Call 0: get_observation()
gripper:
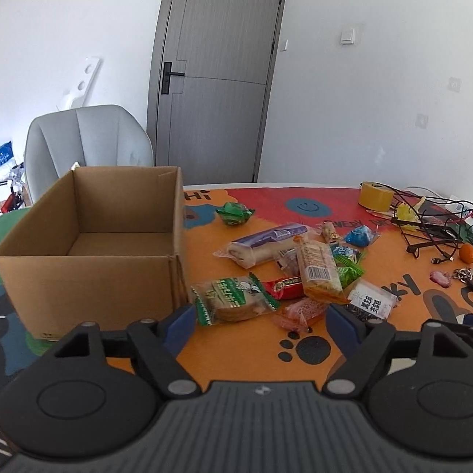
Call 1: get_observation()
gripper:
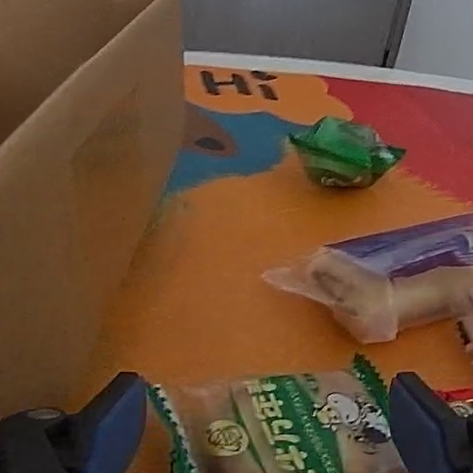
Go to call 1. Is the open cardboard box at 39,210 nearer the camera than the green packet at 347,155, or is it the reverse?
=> The open cardboard box
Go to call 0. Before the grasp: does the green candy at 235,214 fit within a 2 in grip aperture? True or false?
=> True
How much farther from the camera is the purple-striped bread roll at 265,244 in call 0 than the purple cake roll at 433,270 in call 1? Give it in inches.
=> 3.7 in
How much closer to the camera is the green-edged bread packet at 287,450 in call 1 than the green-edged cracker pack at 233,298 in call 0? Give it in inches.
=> 3.2 in
